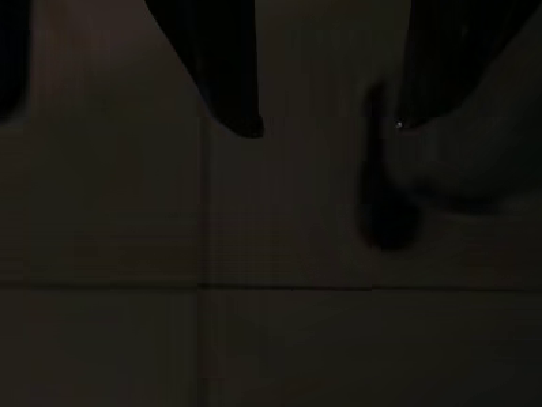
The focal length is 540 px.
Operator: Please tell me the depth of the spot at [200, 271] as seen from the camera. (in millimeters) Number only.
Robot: 649
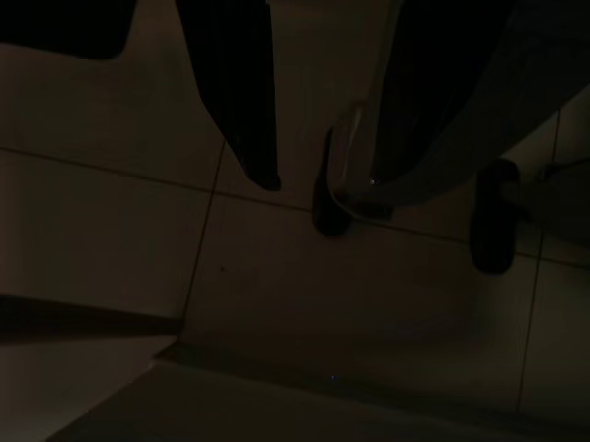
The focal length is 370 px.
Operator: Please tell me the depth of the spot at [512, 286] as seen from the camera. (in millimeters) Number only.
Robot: 601
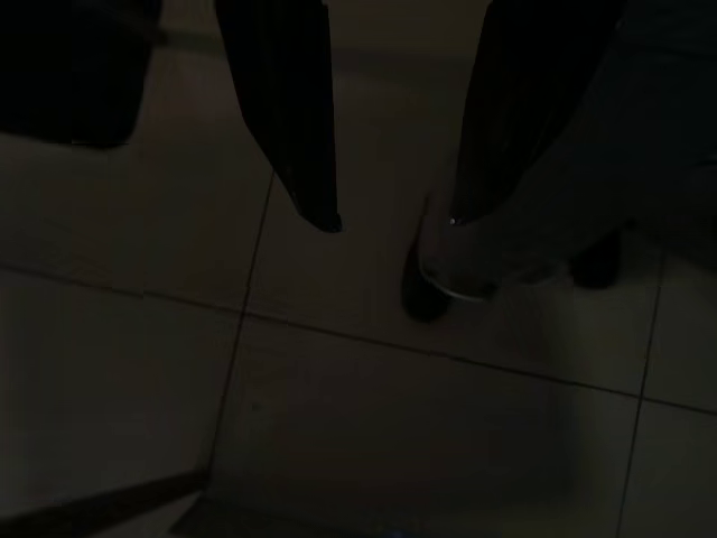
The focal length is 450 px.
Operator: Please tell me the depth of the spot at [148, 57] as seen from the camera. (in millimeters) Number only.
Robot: 693
